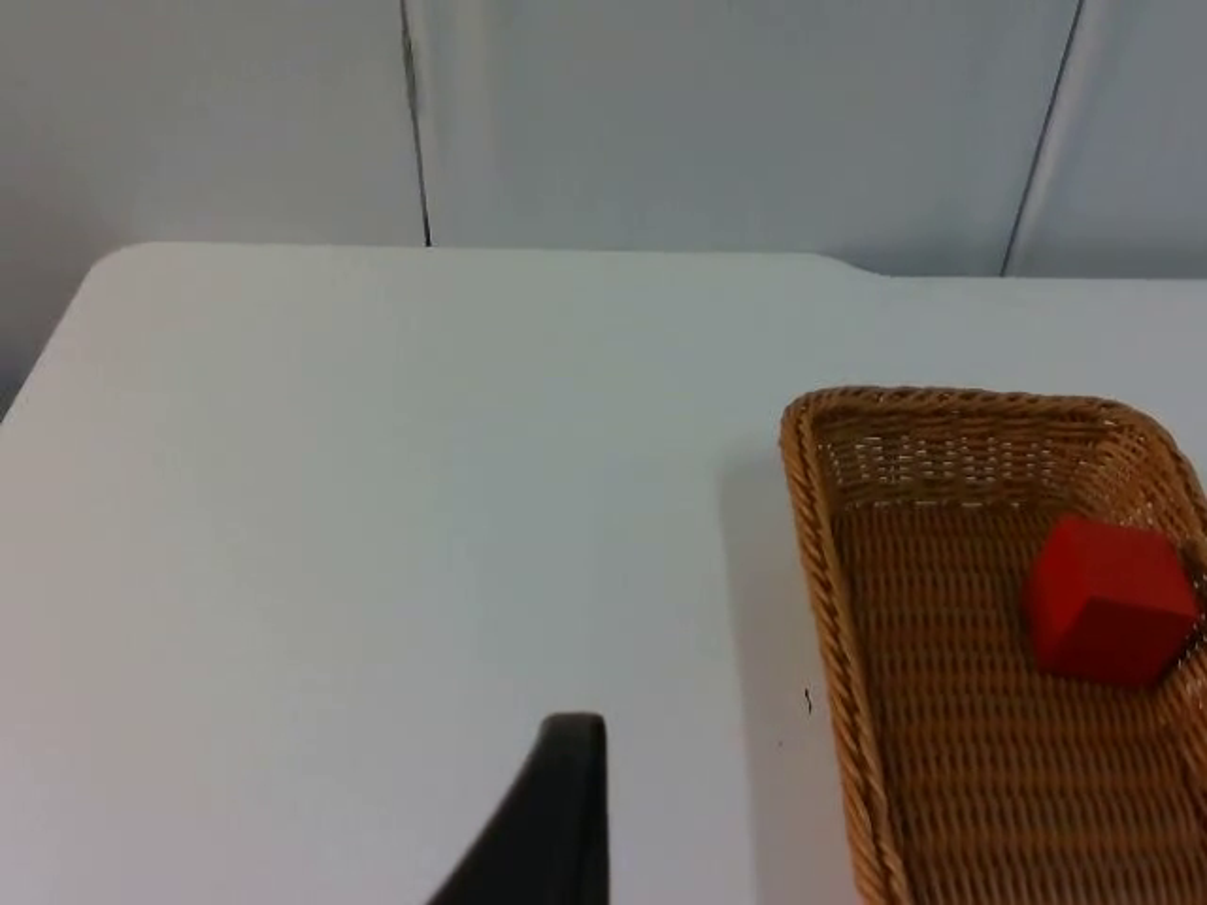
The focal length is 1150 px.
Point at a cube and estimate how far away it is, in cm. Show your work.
Location: (1111, 596)
Edges: (1094, 684), (1128, 527)
Size in the image = √((1128 − 1094)² + (684 − 527)²) = 161 px
Physical size ≈ 6.9 cm
Distance = focal length × physical size ÷ size in the image = 1150 × 6.9 ÷ 161 = 49.3 cm
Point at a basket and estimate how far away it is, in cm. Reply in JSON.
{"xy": [943, 400], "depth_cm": 56.7}
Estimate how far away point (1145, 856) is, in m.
0.100
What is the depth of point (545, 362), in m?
0.691
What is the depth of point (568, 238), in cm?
78.1
